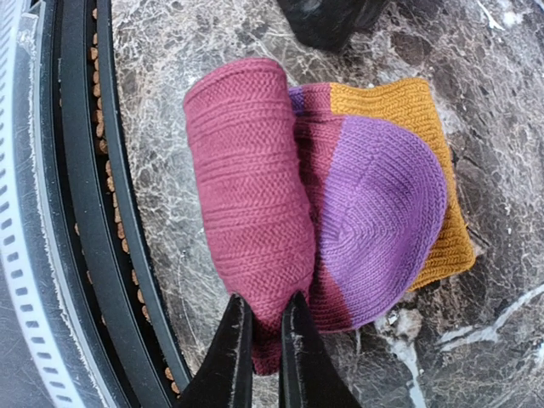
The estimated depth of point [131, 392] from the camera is 0.124 m.
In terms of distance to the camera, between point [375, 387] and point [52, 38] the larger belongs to point [52, 38].
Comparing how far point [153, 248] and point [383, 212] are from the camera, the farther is point [153, 248].
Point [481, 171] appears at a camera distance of 0.091 m.
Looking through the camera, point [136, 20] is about 0.118 m away.
